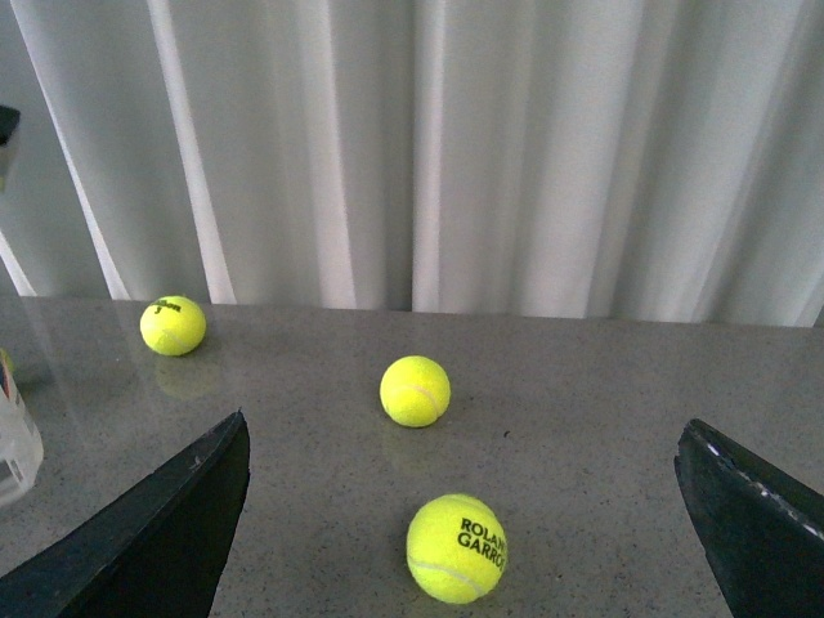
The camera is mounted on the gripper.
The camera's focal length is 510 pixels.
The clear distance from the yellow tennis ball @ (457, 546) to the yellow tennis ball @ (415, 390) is 5.0 inches.
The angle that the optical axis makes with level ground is 29 deg.
